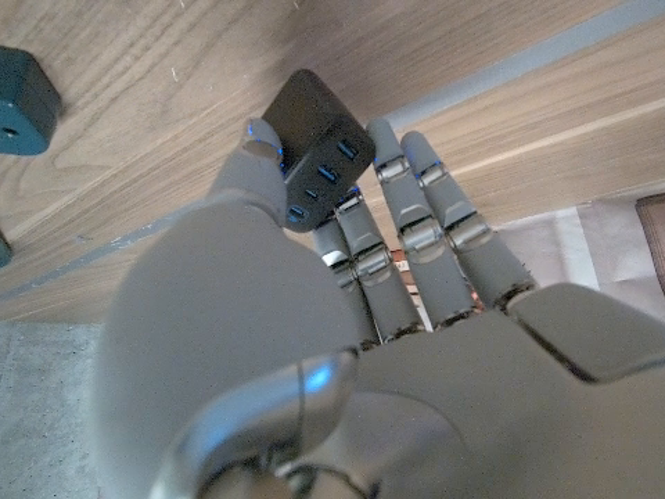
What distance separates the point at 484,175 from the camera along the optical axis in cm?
29.9

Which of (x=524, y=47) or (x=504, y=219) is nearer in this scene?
(x=524, y=47)

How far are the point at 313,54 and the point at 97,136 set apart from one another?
165mm

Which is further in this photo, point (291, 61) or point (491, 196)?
point (491, 196)

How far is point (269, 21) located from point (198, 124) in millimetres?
91

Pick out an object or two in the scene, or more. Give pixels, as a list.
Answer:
- boxy black power adapter (313, 130)

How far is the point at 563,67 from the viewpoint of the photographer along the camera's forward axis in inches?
7.29

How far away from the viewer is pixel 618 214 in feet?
1.13

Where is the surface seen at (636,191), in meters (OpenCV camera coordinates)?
(0.370, -0.065, 0.340)

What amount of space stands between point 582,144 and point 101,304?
0.84 metres

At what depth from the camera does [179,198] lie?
316mm

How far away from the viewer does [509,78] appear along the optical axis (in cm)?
19.3

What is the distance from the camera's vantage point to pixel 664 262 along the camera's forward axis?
0.31 metres

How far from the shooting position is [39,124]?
0.602 ft

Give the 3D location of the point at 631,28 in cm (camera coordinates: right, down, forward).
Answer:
(17.1, -11.7, 16.2)

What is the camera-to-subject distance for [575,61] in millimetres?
181

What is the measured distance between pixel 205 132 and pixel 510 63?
207mm

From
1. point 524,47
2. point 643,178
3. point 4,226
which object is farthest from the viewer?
point 4,226
